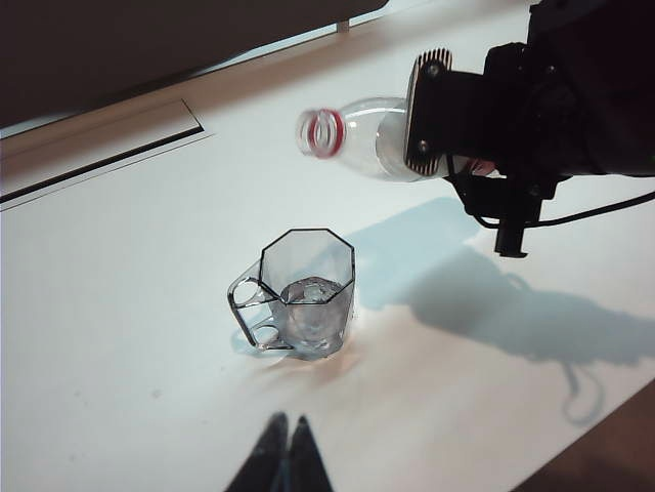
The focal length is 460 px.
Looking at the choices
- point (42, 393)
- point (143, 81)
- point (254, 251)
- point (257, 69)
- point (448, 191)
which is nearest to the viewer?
point (42, 393)

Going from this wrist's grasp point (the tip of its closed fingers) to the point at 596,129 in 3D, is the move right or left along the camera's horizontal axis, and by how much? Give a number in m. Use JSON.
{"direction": "right", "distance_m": 0.147}

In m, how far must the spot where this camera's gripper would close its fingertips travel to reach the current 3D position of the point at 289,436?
0.320

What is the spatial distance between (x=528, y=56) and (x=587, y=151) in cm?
7.2

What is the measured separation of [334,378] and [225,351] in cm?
10.7

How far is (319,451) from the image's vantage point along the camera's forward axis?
0.381 meters

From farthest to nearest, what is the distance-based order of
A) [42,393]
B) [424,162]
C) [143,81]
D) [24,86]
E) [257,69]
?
[257,69]
[143,81]
[24,86]
[42,393]
[424,162]

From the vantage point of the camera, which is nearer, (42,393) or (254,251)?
(42,393)

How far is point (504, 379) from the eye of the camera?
1.361ft

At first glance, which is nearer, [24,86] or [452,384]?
[452,384]

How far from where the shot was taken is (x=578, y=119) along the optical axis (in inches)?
10.20

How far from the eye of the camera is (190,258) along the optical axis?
515 millimetres

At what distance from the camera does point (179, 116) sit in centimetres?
68.5

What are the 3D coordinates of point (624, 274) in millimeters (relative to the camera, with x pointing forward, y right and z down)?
(483, 298, 28)

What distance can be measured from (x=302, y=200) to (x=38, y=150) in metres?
0.386

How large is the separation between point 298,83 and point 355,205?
0.283 metres

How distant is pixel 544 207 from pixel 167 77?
59.7 centimetres

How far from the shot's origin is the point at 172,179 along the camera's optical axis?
0.599 meters

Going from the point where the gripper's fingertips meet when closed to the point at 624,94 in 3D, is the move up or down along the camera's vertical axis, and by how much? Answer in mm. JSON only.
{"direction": "up", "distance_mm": 112}

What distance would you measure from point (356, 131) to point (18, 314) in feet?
1.323

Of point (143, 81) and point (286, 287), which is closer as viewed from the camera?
point (286, 287)

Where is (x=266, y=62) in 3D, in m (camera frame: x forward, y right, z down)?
(0.778, -0.116, -0.309)

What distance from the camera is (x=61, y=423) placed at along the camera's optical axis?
0.403 metres

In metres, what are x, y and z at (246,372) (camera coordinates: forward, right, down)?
(0.427, -0.083, 0.115)

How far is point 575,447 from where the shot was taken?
37.7cm

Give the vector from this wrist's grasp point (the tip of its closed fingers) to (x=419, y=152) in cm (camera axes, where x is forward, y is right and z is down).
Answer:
(20.0, 6.2, -9.8)

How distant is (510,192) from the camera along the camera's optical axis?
12.76 inches
